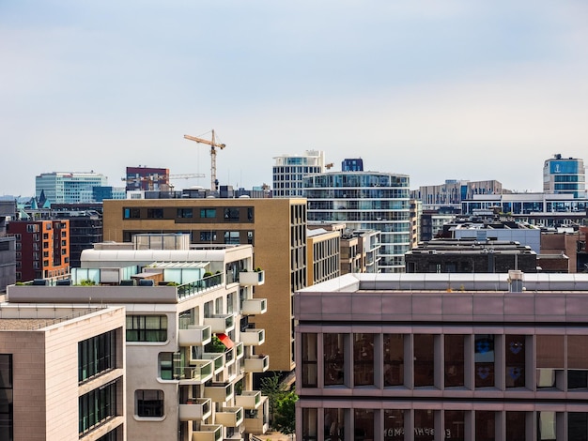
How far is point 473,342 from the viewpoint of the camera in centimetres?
4869

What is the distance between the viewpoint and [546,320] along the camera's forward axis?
1903 inches

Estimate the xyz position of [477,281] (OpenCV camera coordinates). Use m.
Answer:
(10.66, 3.57, 58.97)

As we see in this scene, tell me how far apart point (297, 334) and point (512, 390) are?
10620 mm

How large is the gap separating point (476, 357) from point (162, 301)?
1171 inches

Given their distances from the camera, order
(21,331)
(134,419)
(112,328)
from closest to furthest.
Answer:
(21,331), (112,328), (134,419)

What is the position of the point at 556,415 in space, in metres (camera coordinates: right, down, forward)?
(12.46, 9.25, 48.19)

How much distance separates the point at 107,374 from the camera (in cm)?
5759

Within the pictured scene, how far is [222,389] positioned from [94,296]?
1366 cm

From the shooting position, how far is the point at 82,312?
58.5 m

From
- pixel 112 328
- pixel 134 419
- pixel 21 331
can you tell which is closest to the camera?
pixel 21 331

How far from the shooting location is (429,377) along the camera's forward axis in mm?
49062

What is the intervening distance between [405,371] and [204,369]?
29.9 meters

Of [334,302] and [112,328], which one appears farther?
[112,328]

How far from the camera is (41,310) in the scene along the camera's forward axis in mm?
59219

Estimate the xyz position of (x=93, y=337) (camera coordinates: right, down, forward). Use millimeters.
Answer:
(-11063, 6451, 56031)

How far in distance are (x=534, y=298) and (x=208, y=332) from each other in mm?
33513

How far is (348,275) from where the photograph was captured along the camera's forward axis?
6025 cm

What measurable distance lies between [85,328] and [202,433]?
26.0m

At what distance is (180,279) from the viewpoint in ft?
261

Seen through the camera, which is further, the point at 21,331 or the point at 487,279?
the point at 487,279

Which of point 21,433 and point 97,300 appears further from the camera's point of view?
point 97,300

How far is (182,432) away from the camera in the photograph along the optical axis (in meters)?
75.1
